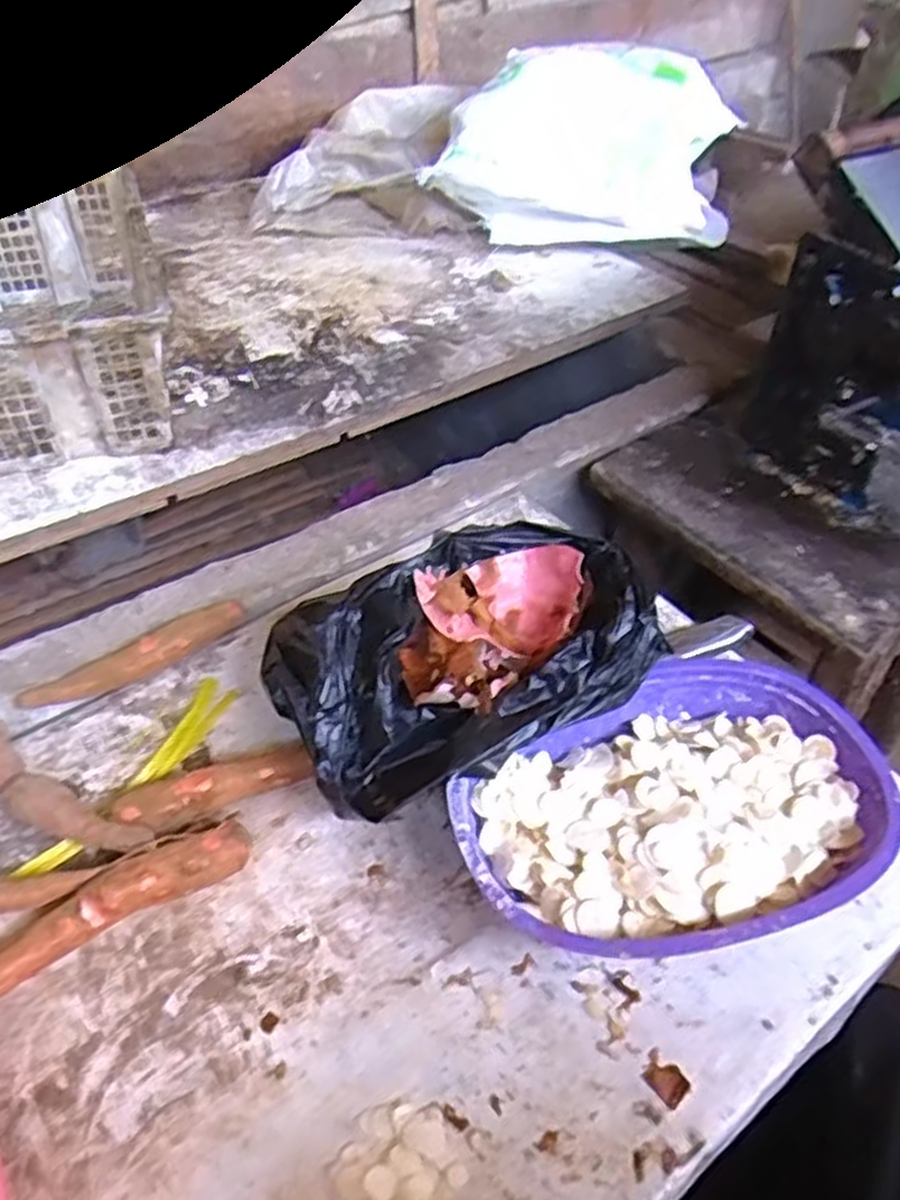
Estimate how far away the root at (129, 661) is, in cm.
75.7
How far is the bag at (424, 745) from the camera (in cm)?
67.0
